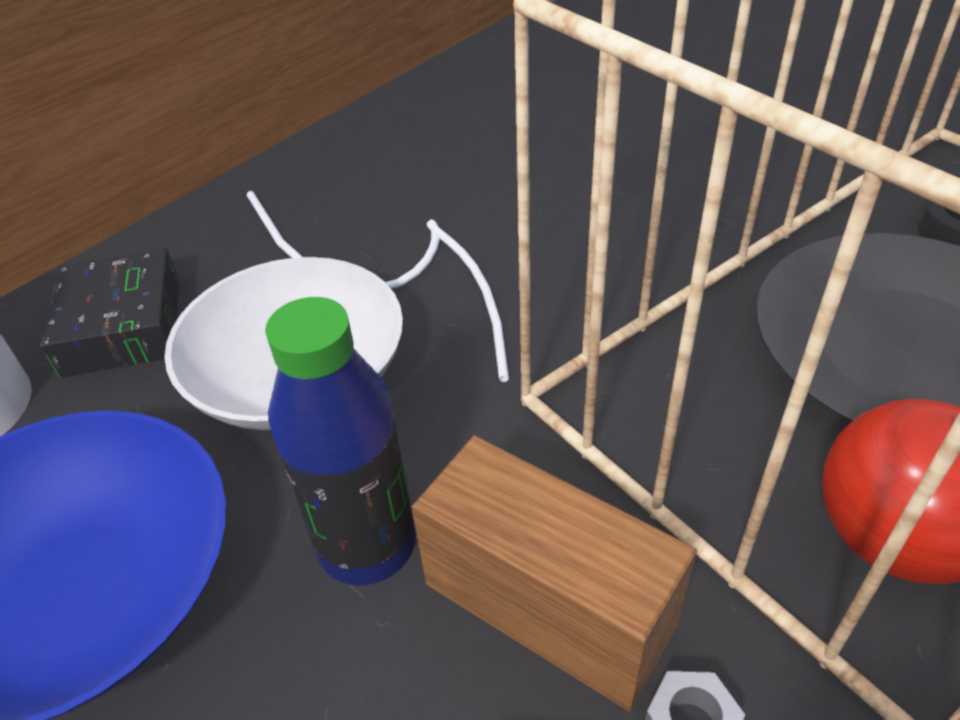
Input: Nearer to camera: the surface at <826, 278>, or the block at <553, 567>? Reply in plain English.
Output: Should be the block at <553, 567>.
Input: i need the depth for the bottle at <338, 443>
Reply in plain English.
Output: Roughly 307 millimeters.
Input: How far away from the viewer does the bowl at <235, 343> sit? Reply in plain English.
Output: Roughly 484 millimeters.
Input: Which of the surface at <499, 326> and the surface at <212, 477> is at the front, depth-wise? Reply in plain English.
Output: The surface at <212, 477> is closer to the camera.
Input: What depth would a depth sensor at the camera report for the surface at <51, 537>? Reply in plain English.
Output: That's 400 millimeters.
